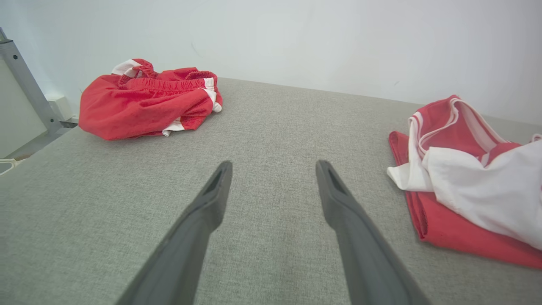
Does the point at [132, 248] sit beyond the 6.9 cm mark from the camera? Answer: yes
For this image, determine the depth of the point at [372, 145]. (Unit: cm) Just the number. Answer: 26.3
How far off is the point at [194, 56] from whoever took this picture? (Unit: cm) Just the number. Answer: 58.6
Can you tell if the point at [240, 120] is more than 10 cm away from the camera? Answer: yes
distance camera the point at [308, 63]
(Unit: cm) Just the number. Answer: 56.2
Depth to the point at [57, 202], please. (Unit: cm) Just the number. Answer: 18.5
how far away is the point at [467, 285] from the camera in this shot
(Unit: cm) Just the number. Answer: 15.0
